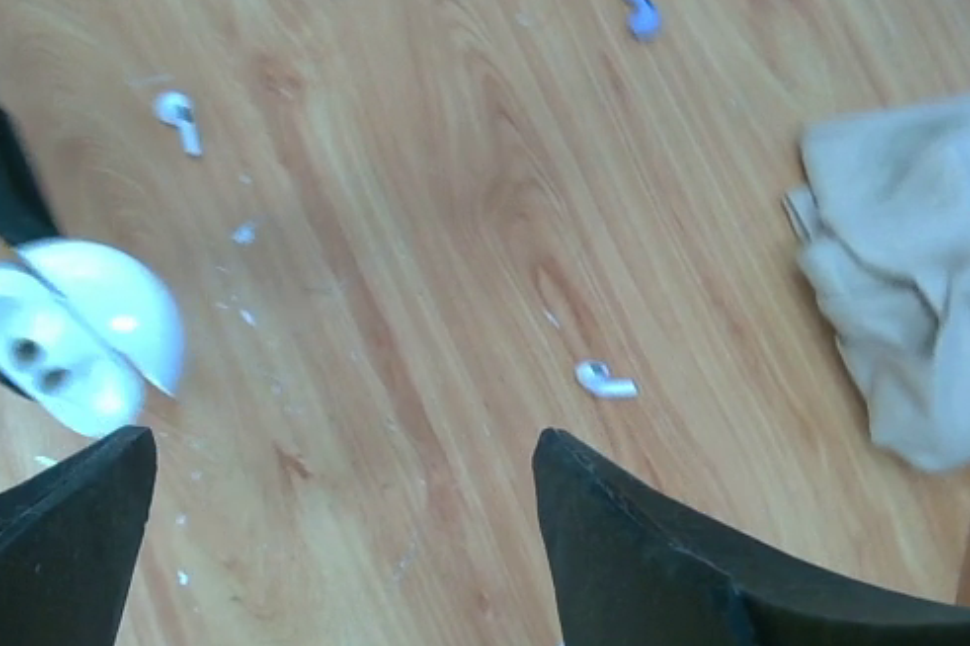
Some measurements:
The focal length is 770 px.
Does reaching the beige cloth at pixel (901, 214) mean moving the hand left or right?

right

What forward distance along the gripper's axis separates the fingertips from the beige cloth at pixel (901, 214)? [m] Round it. Number only.

0.22

